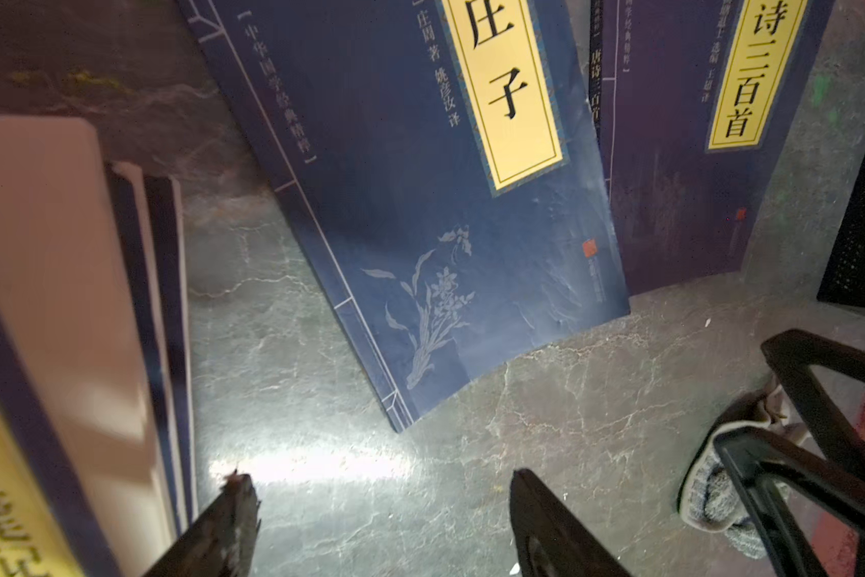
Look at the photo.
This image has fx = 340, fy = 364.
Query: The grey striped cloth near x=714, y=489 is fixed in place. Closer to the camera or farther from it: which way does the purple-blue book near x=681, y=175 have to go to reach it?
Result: farther
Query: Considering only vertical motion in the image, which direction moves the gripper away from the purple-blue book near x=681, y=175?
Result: down
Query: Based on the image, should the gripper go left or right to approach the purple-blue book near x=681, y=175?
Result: right
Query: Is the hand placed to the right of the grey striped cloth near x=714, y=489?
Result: no
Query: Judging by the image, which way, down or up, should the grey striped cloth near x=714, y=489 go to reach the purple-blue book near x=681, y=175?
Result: up
